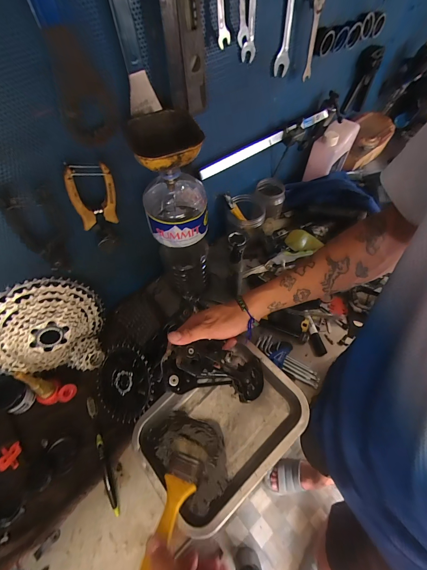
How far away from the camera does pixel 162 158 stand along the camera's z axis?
1.056 feet

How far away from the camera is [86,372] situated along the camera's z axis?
519mm

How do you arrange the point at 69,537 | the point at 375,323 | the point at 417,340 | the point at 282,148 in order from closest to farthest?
the point at 417,340 < the point at 375,323 < the point at 69,537 < the point at 282,148

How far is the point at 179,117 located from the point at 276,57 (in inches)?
10.78

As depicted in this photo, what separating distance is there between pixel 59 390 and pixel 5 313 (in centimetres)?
17.3

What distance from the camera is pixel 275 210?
673 mm

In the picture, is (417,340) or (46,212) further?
(46,212)

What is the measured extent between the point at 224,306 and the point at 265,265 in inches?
10.61

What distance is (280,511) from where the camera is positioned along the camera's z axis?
1.07 meters

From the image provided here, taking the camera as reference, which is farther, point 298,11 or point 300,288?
point 298,11

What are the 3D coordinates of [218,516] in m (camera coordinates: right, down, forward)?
(0.007, 0.323, 0.371)

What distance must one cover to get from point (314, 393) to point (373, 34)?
790 mm

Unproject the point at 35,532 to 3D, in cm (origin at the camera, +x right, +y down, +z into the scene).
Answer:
(-26.6, 37.1, 39.8)

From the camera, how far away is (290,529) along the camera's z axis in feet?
3.47

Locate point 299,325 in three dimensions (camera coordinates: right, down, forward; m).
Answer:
(0.179, 0.084, 0.555)

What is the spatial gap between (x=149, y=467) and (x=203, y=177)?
50.2cm

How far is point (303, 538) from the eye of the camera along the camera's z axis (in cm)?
105.6

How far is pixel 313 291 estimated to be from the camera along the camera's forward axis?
407 millimetres

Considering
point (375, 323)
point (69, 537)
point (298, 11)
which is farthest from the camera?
point (298, 11)

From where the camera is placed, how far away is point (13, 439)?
46.9 centimetres

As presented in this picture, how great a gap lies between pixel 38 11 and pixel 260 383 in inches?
19.52

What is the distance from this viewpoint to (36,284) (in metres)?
0.43

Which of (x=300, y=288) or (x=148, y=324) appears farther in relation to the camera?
(x=148, y=324)
